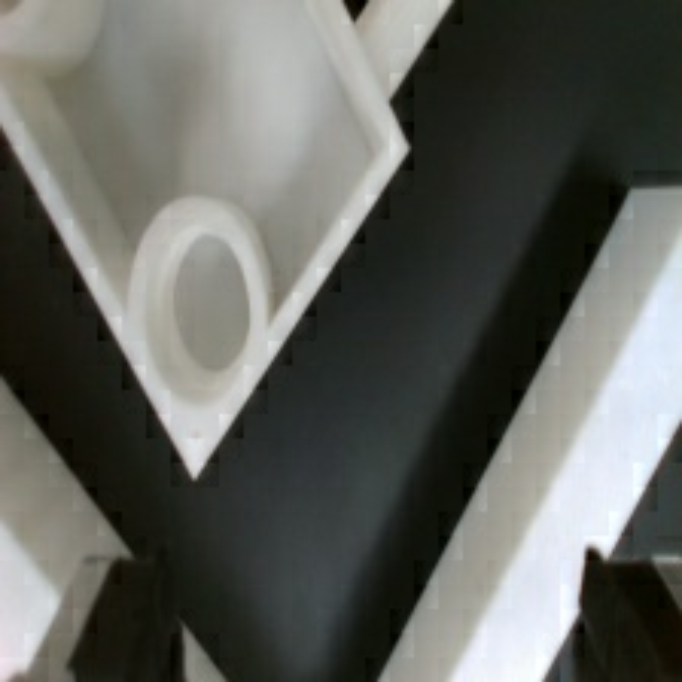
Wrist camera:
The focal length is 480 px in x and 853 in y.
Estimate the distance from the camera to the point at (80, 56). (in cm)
13.7 centimeters
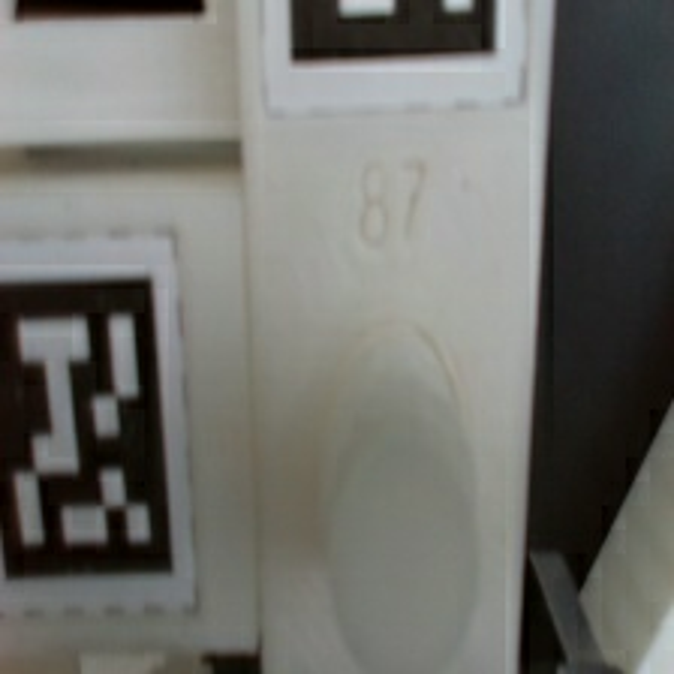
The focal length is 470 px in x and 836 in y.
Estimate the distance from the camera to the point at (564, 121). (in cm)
14.0 centimeters
